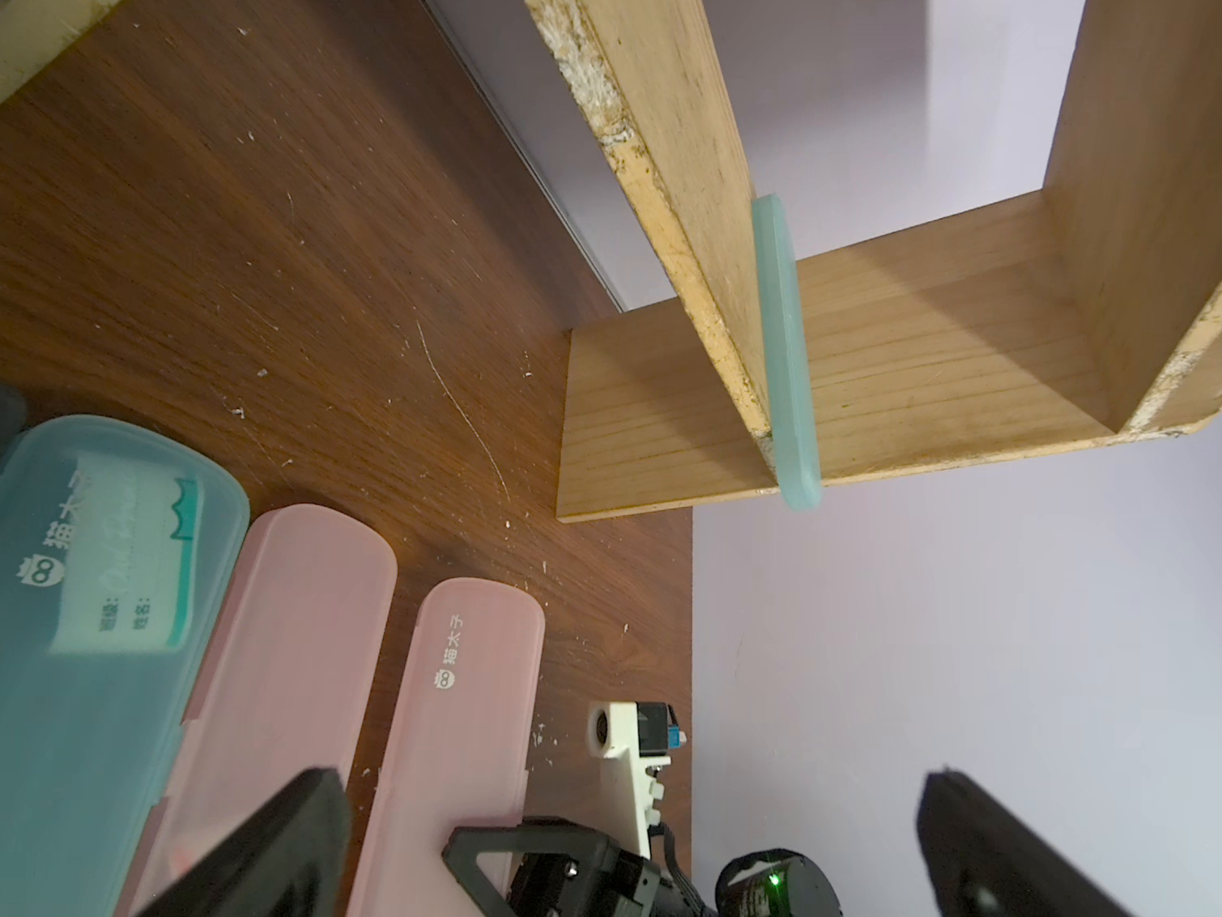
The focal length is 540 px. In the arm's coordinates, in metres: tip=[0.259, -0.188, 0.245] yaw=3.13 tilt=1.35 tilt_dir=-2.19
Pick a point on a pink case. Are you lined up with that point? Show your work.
Pink case: at (451, 777)
Going straight down, the gripper lands at: (5, 778)
Offset right in the image ~ 0.172 m
Offset up in the image ~ -0.003 m
Image right, in the arm's axes = (cos(yaw), sin(yaw)) = (cos(3.13), sin(3.13)) = (-1.000, 0.012)
Image up, in the arm's axes = (-sin(yaw), cos(yaw)) = (-0.012, -1.000)
Move = offset right * image right + offset up * image up = 0.172 * (-1.000, 0.012) + (-0.003) * (-0.012, -1.000) = (-0.172, 0.005) m
New position = tip + move = (0.259, -0.188) + (-0.172, 0.005) = (0.087, -0.183) m
Distance to move = sqrt((-0.172)**2 + 0.005**2) = 0.172 m
Lined up (within 0.02 m)? 0.172 >= 0.02, so no
